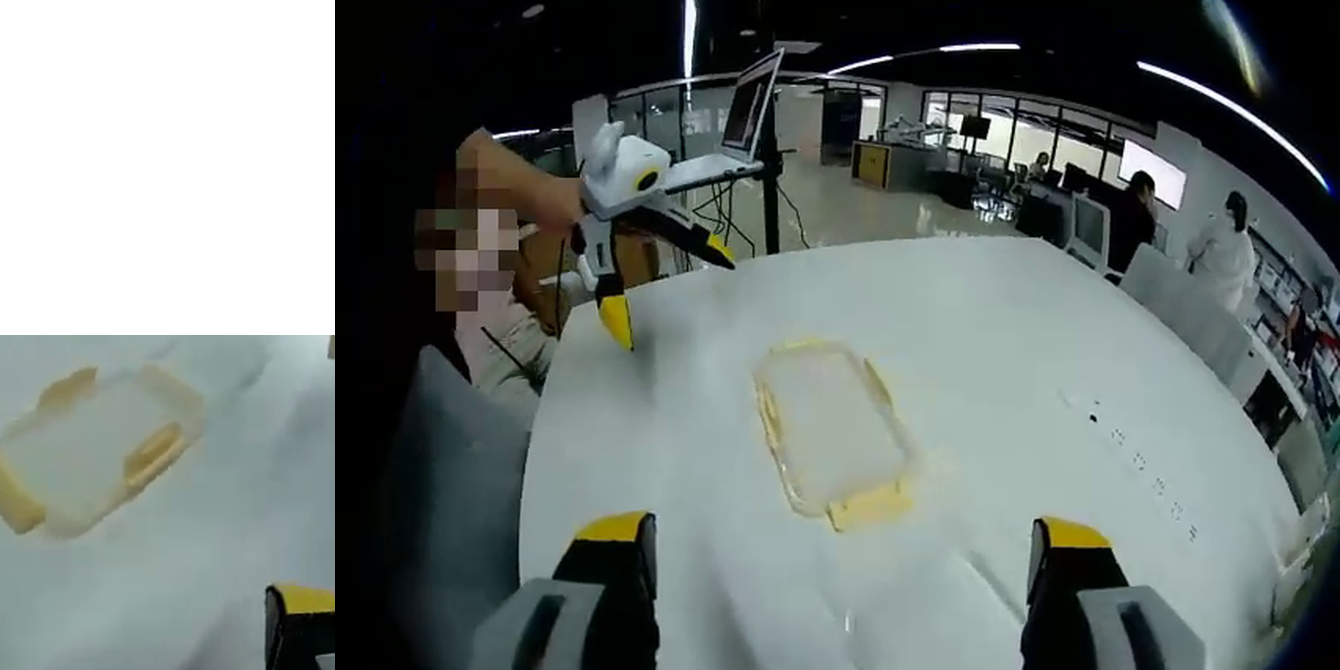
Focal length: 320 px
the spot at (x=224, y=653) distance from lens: 18.5 cm
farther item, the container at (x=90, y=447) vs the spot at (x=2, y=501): the container at (x=90, y=447)
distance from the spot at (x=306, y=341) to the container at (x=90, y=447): 43.2 cm
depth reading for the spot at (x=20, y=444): 23.5 cm
